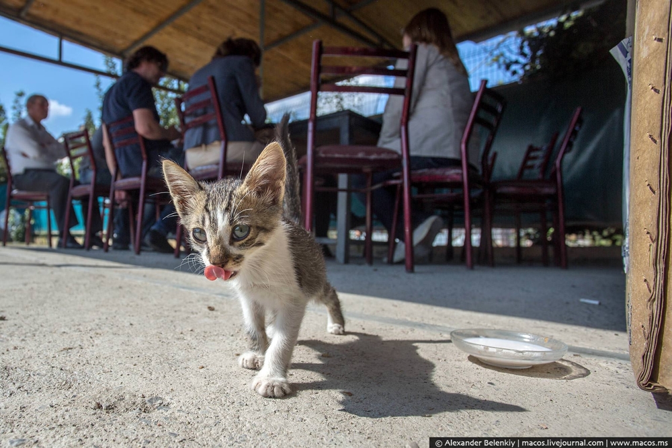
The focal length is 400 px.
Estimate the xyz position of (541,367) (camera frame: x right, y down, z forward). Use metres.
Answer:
(0.64, 0.44, 1.25)

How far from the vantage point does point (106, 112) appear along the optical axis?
4367mm

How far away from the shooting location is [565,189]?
5.32 meters

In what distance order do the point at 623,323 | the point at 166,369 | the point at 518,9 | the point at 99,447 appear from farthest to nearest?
the point at 518,9, the point at 623,323, the point at 166,369, the point at 99,447

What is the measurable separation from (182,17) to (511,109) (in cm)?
494

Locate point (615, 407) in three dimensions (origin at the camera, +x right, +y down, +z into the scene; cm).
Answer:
(65, 42, 93)

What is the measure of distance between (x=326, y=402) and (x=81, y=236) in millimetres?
9595

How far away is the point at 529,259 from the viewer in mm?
5410

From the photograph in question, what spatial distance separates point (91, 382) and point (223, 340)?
0.51m

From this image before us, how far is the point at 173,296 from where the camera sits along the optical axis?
2.21 meters

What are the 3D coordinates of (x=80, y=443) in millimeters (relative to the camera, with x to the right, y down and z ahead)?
(-482, 413, 756)

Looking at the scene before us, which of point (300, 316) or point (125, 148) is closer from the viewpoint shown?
point (300, 316)

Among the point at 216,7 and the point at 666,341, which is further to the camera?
the point at 216,7

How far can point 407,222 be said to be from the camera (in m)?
3.02

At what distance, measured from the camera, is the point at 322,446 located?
0.77 m

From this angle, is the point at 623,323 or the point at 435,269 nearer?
the point at 623,323

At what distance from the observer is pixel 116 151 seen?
14.2 feet

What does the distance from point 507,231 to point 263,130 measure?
4.47 meters

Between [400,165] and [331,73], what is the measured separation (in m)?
0.93

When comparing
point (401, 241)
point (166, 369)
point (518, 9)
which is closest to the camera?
point (166, 369)

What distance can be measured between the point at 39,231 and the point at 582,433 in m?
12.3

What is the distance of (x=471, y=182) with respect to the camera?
3525 mm

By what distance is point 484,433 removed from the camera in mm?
805
